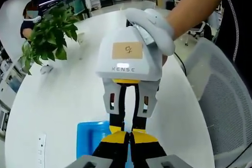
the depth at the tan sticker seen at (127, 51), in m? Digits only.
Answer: 0.082
